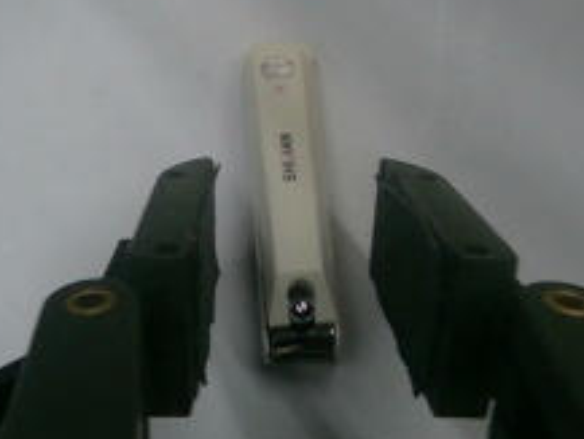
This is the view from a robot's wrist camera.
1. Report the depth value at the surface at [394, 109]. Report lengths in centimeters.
13.0
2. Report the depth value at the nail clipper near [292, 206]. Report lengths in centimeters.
11.0
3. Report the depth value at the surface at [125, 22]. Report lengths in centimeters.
14.0
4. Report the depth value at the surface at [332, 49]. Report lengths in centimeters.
13.7
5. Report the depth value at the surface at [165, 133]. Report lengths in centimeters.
12.6
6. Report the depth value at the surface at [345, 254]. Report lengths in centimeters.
11.4
